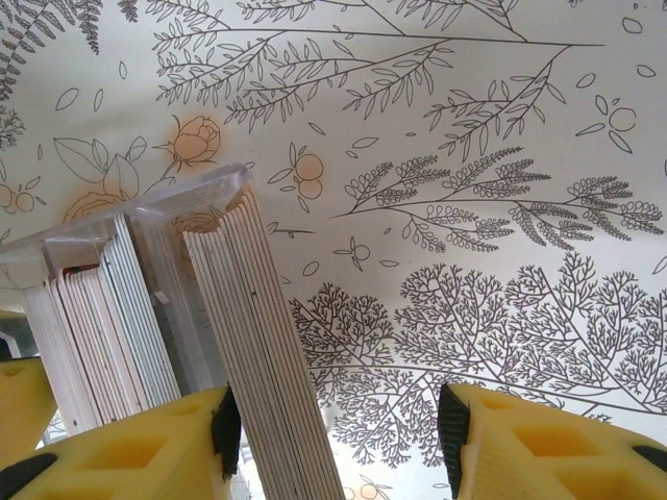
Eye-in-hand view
In three-dimensional space, how far apart are the spot at pixel column 365, row 346 and the spot at pixel column 279, row 447, in centimeters? Just the number.
=> 7.1
In three-dimensional space, how far apart are the spot at pixel column 55, row 154 and the spot at pixel column 141, row 466, in centimeters? Just the number.
=> 14.3
In three-dimensional space, how far apart are the spot at pixel column 187, row 58 and the spot at pixel column 416, row 179, in centimeters? Just the number.
=> 9.6
Find out if the spot at pixel column 416, row 179 is farther than 30 cm from the camera
=> no
